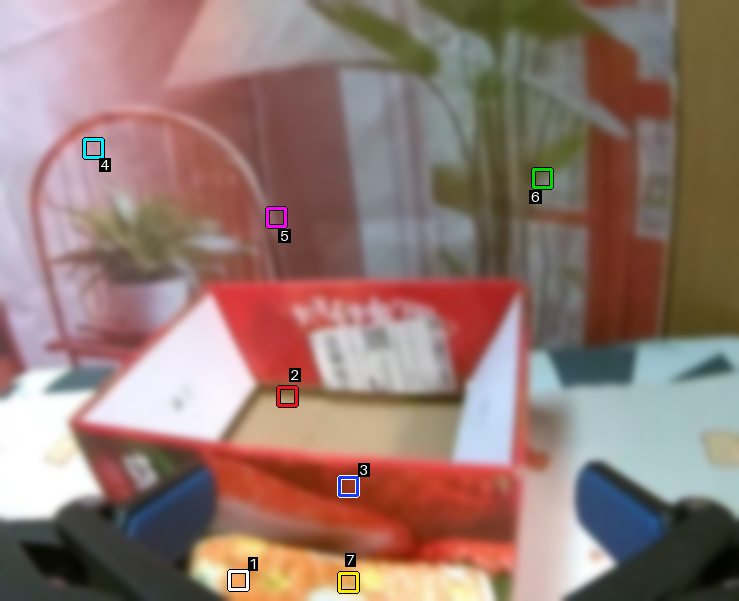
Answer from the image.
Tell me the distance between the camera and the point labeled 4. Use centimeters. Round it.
68 centimetres
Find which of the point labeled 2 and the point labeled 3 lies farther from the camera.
The point labeled 2
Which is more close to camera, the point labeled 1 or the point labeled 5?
The point labeled 1
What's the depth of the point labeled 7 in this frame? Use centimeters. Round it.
27 centimetres
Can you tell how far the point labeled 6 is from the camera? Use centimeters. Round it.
62 centimetres
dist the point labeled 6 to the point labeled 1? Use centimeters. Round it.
53 centimetres
